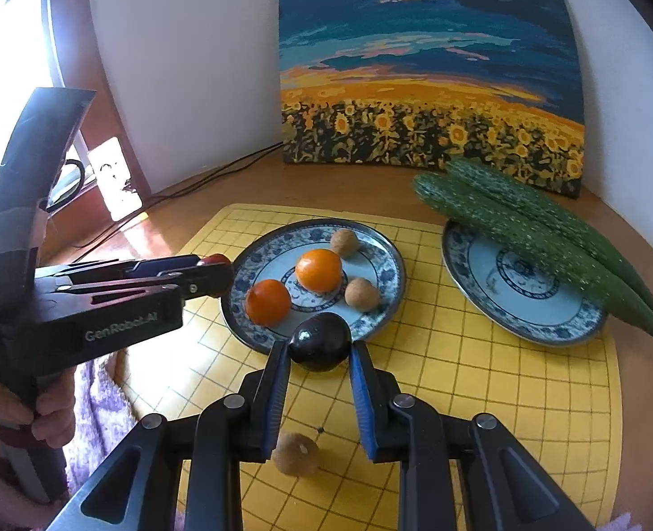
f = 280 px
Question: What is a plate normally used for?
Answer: Serving food

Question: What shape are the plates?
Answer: Round

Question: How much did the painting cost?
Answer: I can't tell the painting's price from the photo.

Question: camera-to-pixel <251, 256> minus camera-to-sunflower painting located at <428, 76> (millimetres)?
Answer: -57

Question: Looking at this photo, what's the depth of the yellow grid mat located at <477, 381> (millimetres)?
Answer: 147

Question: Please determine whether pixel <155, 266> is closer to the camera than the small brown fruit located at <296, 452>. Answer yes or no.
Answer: No

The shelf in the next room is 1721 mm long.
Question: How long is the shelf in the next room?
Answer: The shelf in the next room is 1721 mm long.

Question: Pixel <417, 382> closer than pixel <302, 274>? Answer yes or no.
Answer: Yes

